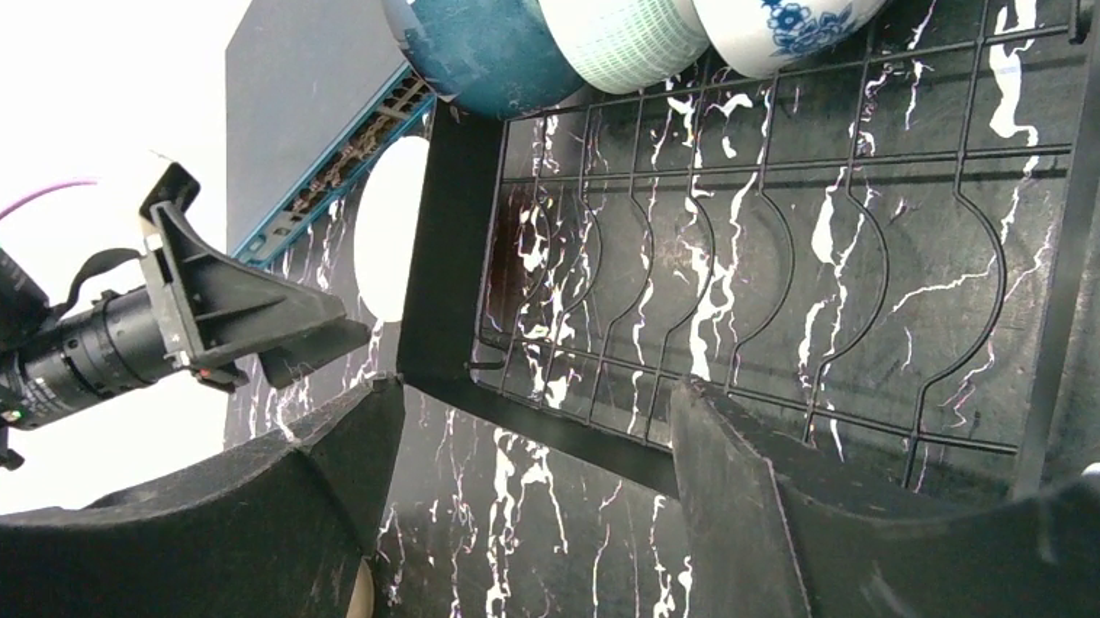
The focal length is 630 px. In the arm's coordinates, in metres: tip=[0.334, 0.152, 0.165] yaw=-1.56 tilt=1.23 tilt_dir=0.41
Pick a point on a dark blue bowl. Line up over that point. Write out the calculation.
Dark blue bowl: pixel (463, 15)
Going straight down, the gripper lands at: (821, 397)
Offset right in the picture ≈ -0.086 m
Offset up in the picture ≈ 0.160 m
Picture right, in the arm's axes = (cos(yaw), sin(yaw)) = (cos(-1.56), sin(-1.56)) = (0.011, -1.000)
Picture up, in the arm's axes = (-sin(yaw), cos(yaw)) = (1.000, 0.011)
Move = offset right × picture right + offset up × picture up = -0.086 × (0.011, -1.000) + 0.160 × (1.000, 0.011) = (0.159, 0.088) m
Target = tip + move = (0.334, 0.152) + (0.159, 0.088) = (0.493, 0.240) m
Distance to move = √(0.159² + 0.088²) = 0.182 m
Lined up before the move (within 0.02 m)? 0.182 ≥ 0.02, so no
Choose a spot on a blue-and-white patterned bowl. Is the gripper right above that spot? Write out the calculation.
Blue-and-white patterned bowl: pixel (780, 6)
Going straight down, the gripper lands at: (821, 397)
Offset right in the picture ≈ 0.037 m (as if seen from straight overhead; perspective puts the point's pixel left of the landing spot)
Offset up in the picture ≈ 0.113 m
Picture right, in the arm's axes = (cos(yaw), sin(yaw)) = (cos(-1.56), sin(-1.56)) = (0.011, -1.000)
Picture up, in the arm's axes = (-sin(yaw), cos(yaw)) = (1.000, 0.011)
Move = offset right × picture right + offset up × picture up = 0.037 × (0.011, -1.000) + 0.113 × (1.000, 0.011) = (0.113, -0.036) m
Target = tip + move = (0.334, 0.152) + (0.113, -0.036) = (0.447, 0.116) m
Distance to move = √(0.113² + (-0.036)²) = 0.119 m
Lined up (within 0.02 m)? 0.119 ≥ 0.02, so no
